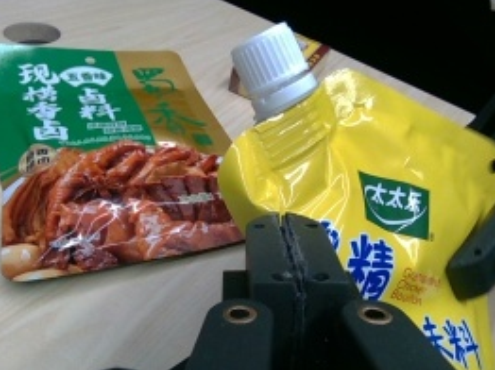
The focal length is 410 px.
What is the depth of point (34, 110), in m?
0.29
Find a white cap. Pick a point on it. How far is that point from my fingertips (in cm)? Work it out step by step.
Where the fingertips would meet: at (280, 250), depth ≈ 11.4 cm
White cap: at (271, 67), depth ≈ 12.8 cm
Forward = object depth − fingertip depth = 12.8 − 11.4 = 1.4 cm
Right of the fingertips ≈ -0.2 cm
Down from the fingertips ≈ -5.6 cm
Total distance = √(forward² + right² + down²) = √(1.4² + (-0.2)² + (-5.6)²) = 5.8 cm
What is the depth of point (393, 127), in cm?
15.3
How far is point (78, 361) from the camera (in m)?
0.19
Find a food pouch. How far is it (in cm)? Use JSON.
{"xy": [110, 140], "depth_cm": 27.9}
